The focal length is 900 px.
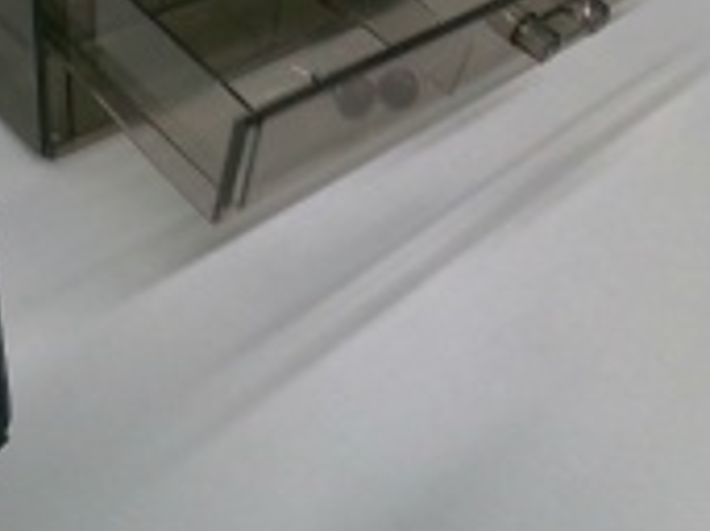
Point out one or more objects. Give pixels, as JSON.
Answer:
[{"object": "small clear knob handle", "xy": [558, 22]}]

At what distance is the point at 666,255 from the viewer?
0.868 feet

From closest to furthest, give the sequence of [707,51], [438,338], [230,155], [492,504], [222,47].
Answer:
[230,155], [492,504], [438,338], [222,47], [707,51]

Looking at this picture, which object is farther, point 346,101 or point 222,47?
point 222,47

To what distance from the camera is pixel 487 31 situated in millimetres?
220

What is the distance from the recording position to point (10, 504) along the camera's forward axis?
18.2 cm

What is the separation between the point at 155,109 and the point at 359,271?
0.238ft

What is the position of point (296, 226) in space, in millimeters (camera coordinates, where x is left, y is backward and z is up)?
(15, -243, 11)

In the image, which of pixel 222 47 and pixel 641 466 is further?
pixel 222 47

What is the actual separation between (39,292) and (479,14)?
123 mm

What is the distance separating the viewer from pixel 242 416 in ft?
0.669

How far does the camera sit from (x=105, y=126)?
0.243 meters

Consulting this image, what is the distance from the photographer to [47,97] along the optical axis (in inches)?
8.61

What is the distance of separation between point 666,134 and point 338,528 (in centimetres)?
18.3

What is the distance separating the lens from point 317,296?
229 millimetres

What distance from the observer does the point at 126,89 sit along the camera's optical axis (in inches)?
7.63

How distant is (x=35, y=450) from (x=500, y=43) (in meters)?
0.148

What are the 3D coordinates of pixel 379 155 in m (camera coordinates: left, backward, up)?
(-0.007, -0.266, 0.033)
